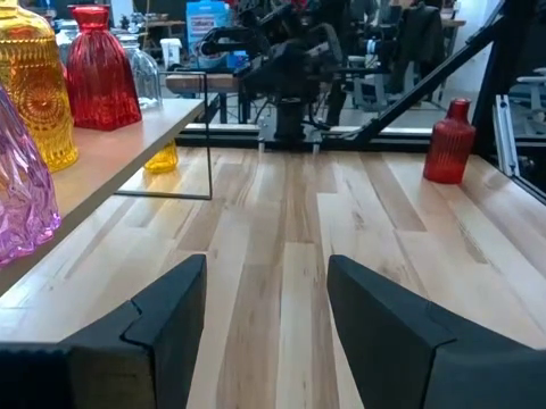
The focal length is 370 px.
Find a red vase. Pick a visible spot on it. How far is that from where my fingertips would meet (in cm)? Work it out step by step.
Where the fingertips would meet: pixel (273, 271), depth ≈ 11.0 cm
Red vase: pixel (453, 134), depth ≈ 55.6 cm
Ahead = object depth - fingertip depth = 55.6 - 11.0 = 44.6 cm
Right of the fingertips ≈ 31.5 cm
Down from the fingertips ≈ -13.0 cm
Straight-line distance = sqrt(ahead^2 + right^2 + down^2) = sqrt(44.6^2 + 31.5^2 + (-13.0)^2) = 56.1 cm
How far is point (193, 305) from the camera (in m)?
0.09
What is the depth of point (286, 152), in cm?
73.8
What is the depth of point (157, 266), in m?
0.41
